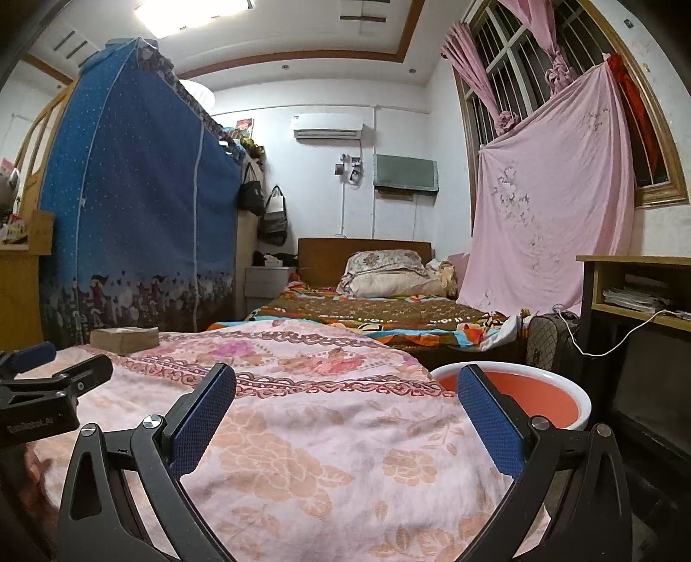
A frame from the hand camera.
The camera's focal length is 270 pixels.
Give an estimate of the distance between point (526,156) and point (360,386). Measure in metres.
1.66

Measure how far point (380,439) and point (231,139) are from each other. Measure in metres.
2.14

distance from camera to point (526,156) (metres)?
1.15

